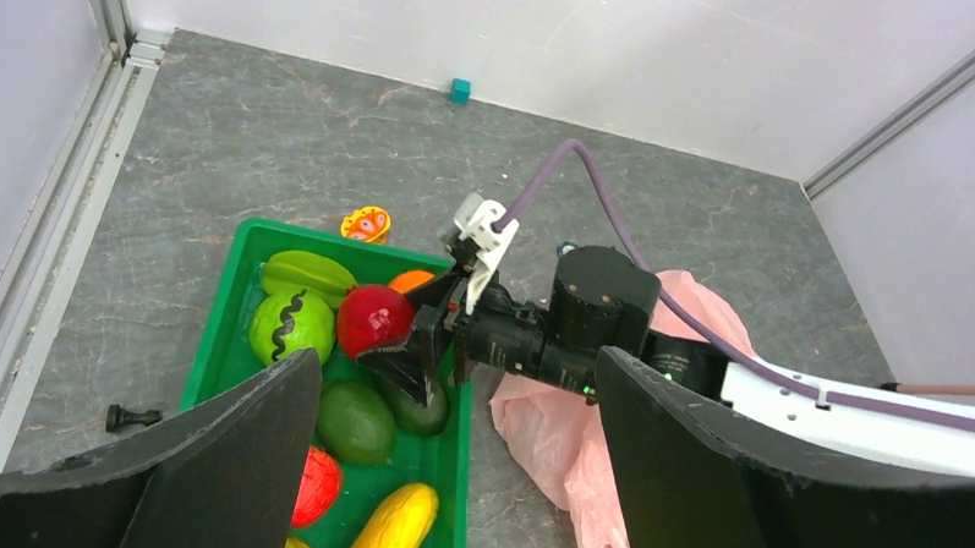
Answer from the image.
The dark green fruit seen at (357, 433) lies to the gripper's left.
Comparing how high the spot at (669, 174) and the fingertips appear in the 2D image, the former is higher.
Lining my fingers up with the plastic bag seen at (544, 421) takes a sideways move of 3.0 in right.
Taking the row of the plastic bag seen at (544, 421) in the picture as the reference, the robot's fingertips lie above it.
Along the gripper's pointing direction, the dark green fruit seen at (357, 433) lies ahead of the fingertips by 4.7 in.
